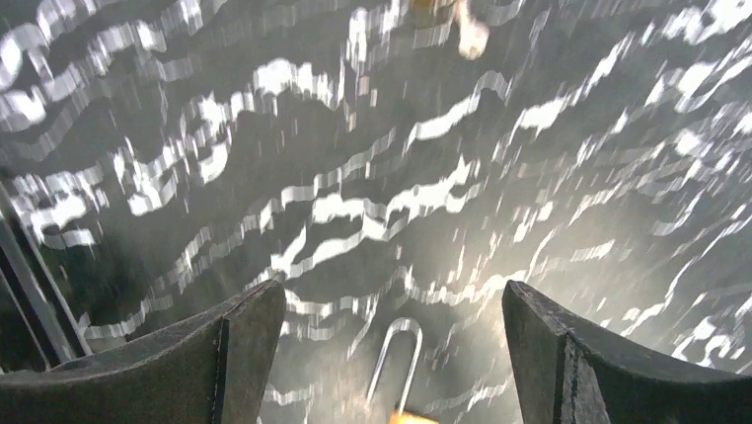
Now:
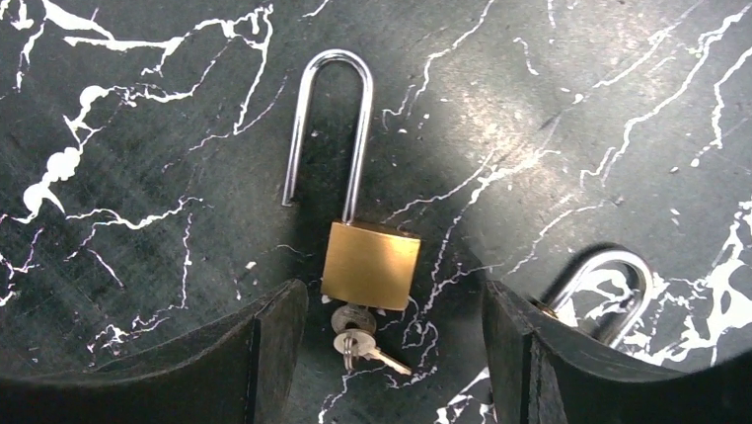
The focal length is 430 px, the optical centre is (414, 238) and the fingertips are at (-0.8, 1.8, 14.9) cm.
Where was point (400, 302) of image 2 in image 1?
out of view
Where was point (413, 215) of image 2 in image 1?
[436, 408]
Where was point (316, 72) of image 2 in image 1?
[393, 335]
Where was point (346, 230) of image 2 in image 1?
[399, 416]
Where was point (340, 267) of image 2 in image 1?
out of view
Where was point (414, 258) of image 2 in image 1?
out of view
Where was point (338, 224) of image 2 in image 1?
[394, 415]
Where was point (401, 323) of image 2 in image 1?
out of view
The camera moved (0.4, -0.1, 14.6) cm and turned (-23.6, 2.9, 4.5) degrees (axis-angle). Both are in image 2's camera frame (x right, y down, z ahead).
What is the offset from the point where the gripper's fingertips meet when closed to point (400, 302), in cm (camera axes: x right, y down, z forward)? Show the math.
Same point in image 1: out of view, so can't triangulate
Estimated depth ≈ 14.5 cm
Right of the camera = (x − centre x) × depth ÷ focal length = (400 − 414) × 14.5 ÷ 430 = -0.5 cm
Down from the camera = (y − centre y) × depth ÷ focal length = (302 − 238) × 14.5 ÷ 430 = 2.2 cm
Offset = (right, down, depth) − fingertips = (-0.5, 2.2, 14.5) − (-0.8, 1.8, 14.9) = (0.3, 0.4, -0.4) cm
Between the fingers? yes
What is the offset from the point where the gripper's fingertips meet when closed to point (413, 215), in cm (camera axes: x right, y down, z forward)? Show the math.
Same point in image 1: (436, 408)
Lens distortion: small
With the camera's turn undone = (436, 408) rotated by (23.6, -2.9, -4.5) degrees = (419, 222)
Shift in y = 222 − 215 = 7 px, too small to triangulate
Estimated depth ≈ 15.1 cm
Right of the camera = (x − centre x) × depth ÷ focal length = (413 − 414) × 15.1 ÷ 430 = 0.0 cm
Down from the camera = (y − centre y) × depth ÷ focal length = (215 − 238) × 15.1 ÷ 430 = -0.8 cm
Offset = (right, down, depth) − fingertips = (0.0, -0.8, 15.1) − (-0.8, 1.8, 14.9) = (0.8, -2.6, 0.2) cm
Between the fingers? no
